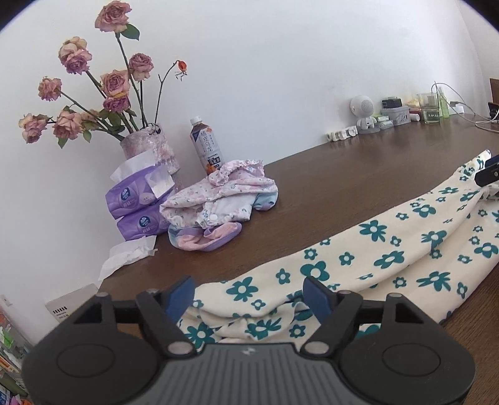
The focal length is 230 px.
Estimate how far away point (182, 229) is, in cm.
39.3
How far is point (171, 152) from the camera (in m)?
0.58
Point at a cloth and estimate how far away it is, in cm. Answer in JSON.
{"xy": [432, 248], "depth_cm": 16.5}
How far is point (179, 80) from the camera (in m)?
0.56
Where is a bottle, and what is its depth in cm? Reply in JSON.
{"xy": [203, 140], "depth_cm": 58.6}
